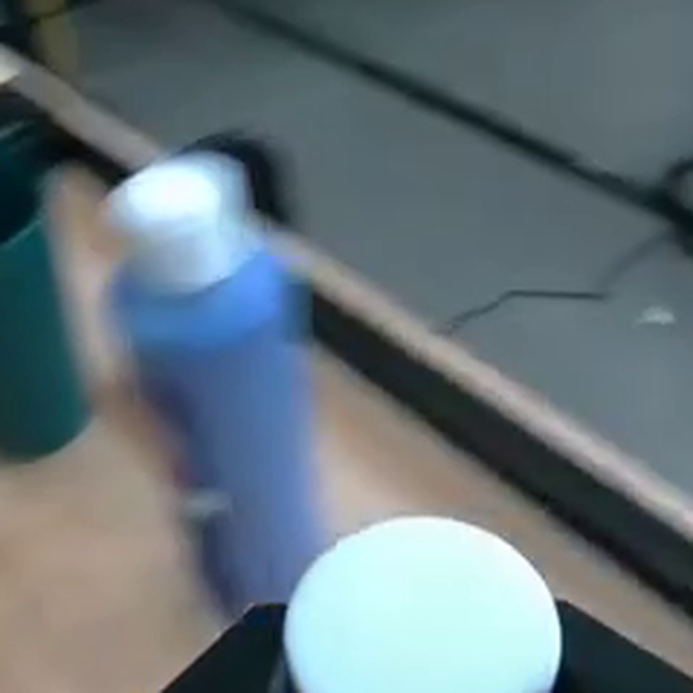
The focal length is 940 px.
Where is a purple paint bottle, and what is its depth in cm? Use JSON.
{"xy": [207, 291], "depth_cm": 23.7}
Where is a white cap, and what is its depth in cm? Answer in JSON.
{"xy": [424, 648], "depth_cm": 9.2}
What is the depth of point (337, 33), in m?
2.56
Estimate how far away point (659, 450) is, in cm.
148.7
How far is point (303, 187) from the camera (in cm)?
207.8
